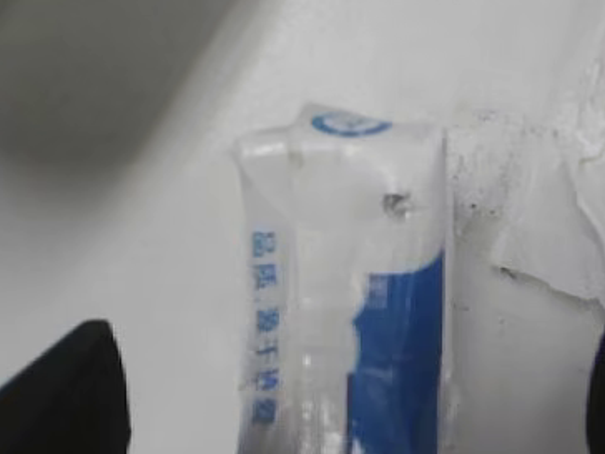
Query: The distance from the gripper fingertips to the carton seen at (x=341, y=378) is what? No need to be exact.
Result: 0.01 meters
